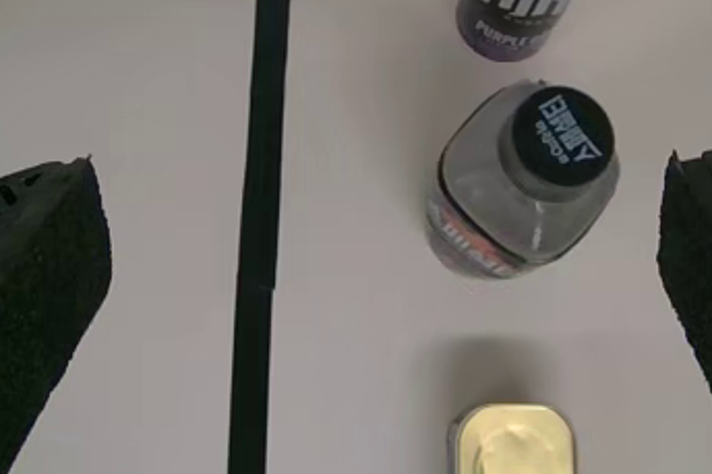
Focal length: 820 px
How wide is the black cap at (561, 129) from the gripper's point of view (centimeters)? 3.6
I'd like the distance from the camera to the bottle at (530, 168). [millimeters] 286
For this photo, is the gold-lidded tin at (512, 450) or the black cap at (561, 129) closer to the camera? black cap
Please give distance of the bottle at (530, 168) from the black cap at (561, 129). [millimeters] 19
